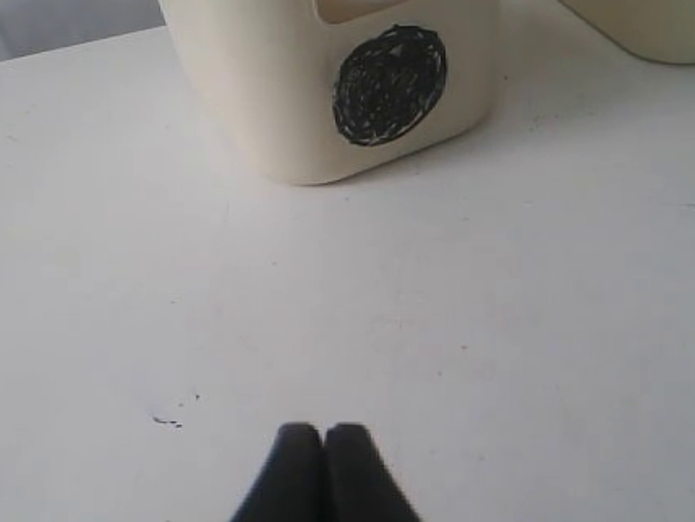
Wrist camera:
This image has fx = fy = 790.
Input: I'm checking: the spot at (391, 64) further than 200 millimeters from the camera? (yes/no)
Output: Yes
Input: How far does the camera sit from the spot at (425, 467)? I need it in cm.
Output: About 29.1 centimeters
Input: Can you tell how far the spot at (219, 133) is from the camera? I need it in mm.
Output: About 522 millimeters
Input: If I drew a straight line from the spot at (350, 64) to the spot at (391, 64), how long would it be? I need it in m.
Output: About 0.024 meters
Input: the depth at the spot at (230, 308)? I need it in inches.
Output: About 14.9 inches
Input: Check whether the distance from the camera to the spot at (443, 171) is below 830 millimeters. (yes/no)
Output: Yes
